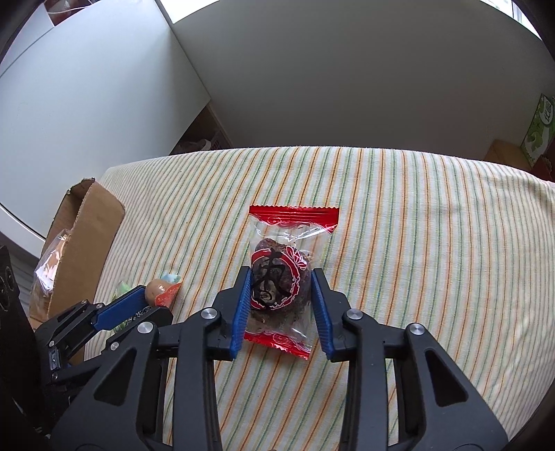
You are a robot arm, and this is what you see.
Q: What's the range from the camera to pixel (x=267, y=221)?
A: Approx. 12.5 centimetres.
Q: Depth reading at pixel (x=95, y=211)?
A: Approx. 17.8 centimetres.
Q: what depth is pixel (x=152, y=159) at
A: Approx. 26.4 centimetres.
